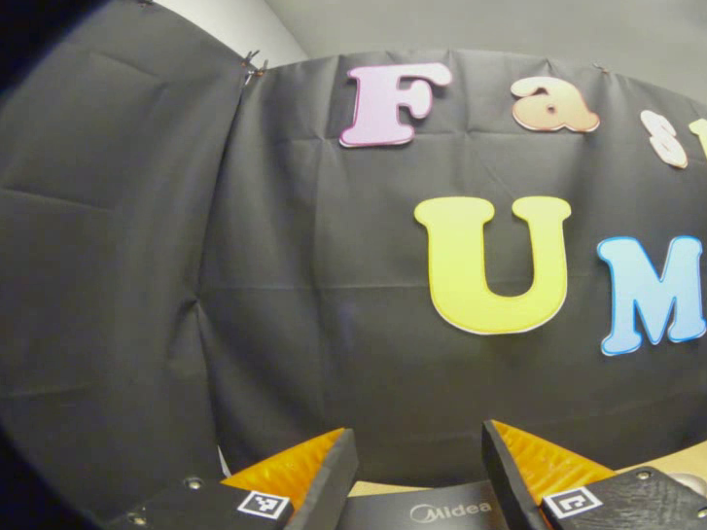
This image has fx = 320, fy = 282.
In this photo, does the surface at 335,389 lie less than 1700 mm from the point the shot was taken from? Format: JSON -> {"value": true}
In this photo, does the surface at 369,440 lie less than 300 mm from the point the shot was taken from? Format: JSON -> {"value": false}
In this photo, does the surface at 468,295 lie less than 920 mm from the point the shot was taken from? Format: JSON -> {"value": true}
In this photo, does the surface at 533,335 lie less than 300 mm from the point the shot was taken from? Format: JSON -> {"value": false}
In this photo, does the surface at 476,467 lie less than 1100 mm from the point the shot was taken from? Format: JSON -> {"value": true}
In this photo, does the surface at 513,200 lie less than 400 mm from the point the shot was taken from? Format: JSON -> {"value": false}
